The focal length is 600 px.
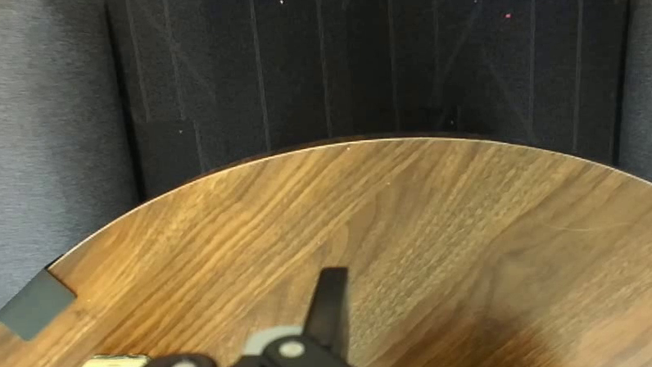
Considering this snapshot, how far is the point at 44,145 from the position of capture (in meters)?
1.097

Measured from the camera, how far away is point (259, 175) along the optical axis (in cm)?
38.1

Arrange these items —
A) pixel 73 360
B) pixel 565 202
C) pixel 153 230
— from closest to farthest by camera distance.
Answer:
pixel 565 202
pixel 153 230
pixel 73 360

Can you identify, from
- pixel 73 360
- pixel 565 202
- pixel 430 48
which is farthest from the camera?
pixel 430 48

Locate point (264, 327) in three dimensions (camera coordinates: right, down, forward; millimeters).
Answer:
(-41, 97, 408)

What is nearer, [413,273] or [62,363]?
[413,273]

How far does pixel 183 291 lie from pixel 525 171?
0.235 metres

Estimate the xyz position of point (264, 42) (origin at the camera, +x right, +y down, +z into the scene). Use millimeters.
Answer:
(-122, -287, 1273)

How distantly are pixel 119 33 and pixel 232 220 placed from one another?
40.37 inches

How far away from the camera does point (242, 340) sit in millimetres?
412

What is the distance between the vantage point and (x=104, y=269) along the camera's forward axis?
1.332 feet

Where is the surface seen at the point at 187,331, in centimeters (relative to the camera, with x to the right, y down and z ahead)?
(-9.3, 10.0, 41.3)

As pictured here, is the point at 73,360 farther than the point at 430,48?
No

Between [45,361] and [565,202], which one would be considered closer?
[565,202]

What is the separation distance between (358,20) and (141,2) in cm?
43.5

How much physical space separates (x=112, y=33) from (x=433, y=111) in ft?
2.202

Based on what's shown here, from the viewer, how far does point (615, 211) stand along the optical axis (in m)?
0.368

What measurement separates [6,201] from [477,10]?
36.80 inches

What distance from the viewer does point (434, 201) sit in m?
0.377

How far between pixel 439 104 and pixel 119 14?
67.1 cm

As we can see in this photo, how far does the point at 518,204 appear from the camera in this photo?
1.221ft

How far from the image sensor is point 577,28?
3.920ft

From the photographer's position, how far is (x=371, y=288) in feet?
1.295
